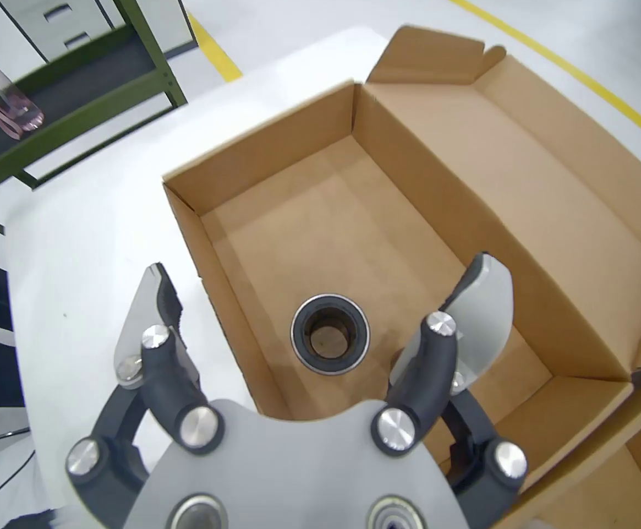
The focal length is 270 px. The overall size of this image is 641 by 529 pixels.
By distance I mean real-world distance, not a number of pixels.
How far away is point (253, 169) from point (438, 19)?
5.753 ft

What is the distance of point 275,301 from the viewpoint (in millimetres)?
246

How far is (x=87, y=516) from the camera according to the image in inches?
5.02

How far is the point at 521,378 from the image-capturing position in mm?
214

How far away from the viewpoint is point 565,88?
1.085m

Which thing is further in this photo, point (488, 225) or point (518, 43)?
point (518, 43)

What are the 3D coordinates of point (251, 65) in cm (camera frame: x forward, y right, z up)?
(128.9, -37.5, 105.0)

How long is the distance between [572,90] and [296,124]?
1.562m

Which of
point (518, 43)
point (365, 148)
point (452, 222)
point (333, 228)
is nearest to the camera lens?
point (452, 222)

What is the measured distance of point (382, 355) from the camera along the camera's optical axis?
22.7cm

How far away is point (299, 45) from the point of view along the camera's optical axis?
1.305 m

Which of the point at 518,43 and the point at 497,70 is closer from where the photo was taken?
the point at 497,70

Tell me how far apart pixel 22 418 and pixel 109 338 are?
72.1 centimetres

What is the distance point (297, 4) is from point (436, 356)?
2135 millimetres

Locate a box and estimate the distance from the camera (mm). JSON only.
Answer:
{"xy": [273, 148], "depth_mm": 257}

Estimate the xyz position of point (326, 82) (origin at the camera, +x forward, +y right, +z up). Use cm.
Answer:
(33.4, 0.5, 24.3)

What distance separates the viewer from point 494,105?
31.8 centimetres

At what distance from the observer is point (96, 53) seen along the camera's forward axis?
2.311 ft
